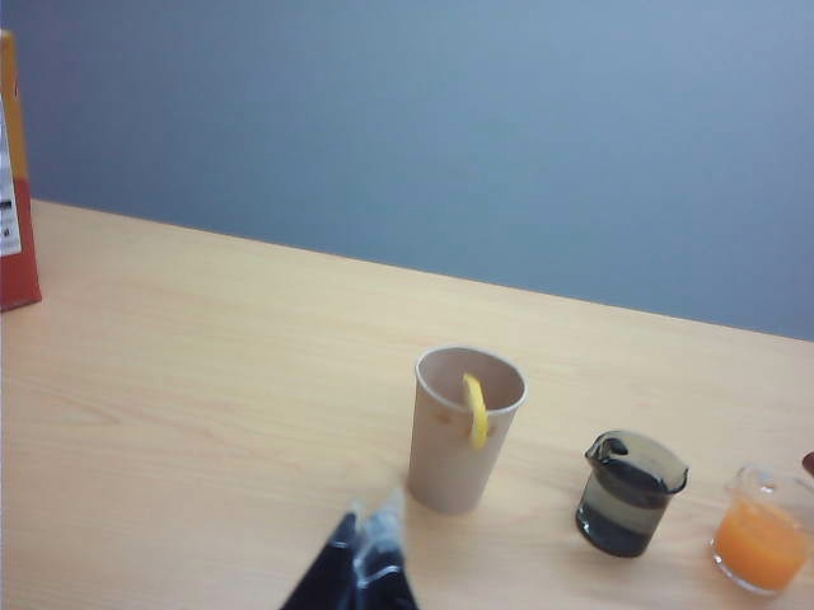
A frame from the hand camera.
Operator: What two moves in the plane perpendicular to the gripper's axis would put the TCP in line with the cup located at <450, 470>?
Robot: right 2.8 cm; down 18.9 cm
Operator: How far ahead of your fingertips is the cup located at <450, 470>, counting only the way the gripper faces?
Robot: 20.5 cm
